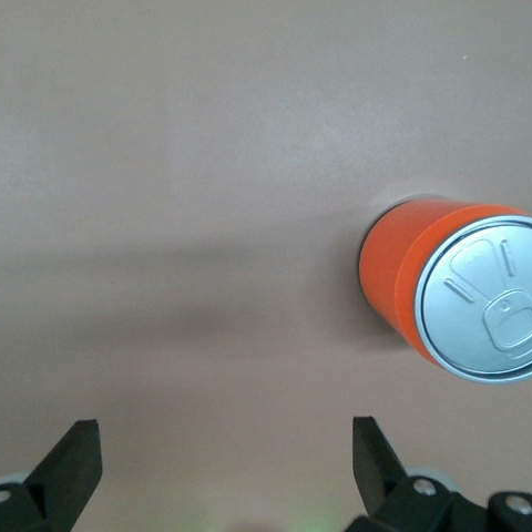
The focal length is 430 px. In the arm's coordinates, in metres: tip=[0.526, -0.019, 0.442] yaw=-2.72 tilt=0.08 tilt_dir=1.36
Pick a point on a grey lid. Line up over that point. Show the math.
Grey lid: pixel (502, 294)
Spot straight below the gripper: (258, 254)
Offset right in the picture ≈ 0.234 m
Offset up in the picture ≈ -0.009 m
Picture right, in the arm's axes = (cos(yaw), sin(yaw)) = (cos(-2.72), sin(-2.72)) = (-0.912, -0.409)
Picture up, in the arm's axes = (-sin(yaw), cos(yaw)) = (0.409, -0.912)
Move = offset right · picture right + offset up · picture up = 0.234 · (-0.912, -0.409) + (-0.009) · (0.409, -0.912) = (-0.217, -0.087) m
Target = tip + move = (0.526, -0.019) + (-0.217, -0.087) = (0.309, -0.106) m
Length of the move = √((-0.217)² + (-0.087)²) = 0.234 m
Lined up before the move (within 0.02 m)? 0.234 ≥ 0.02, so no
